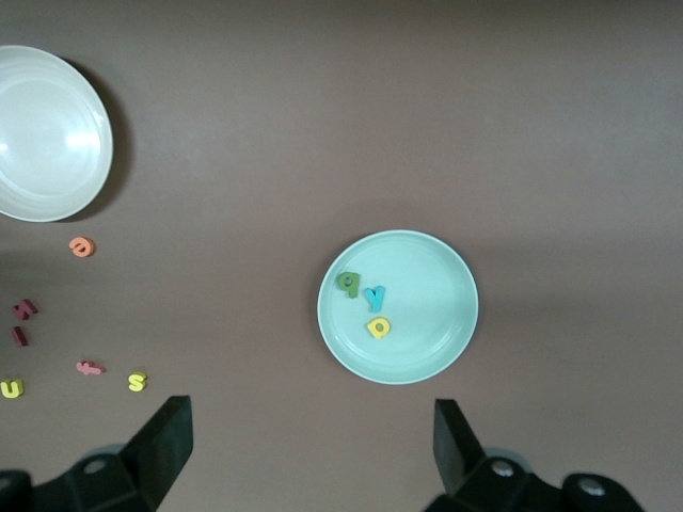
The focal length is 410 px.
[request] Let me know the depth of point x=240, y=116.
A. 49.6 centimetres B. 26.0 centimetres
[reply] A. 49.6 centimetres
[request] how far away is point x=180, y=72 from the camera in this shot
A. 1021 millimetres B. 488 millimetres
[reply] B. 488 millimetres
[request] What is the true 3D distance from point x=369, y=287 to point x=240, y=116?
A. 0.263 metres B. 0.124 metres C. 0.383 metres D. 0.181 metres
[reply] A. 0.263 metres
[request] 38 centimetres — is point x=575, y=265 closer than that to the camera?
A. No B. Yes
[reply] A. No
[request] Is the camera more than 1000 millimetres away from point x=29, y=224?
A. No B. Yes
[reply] A. No
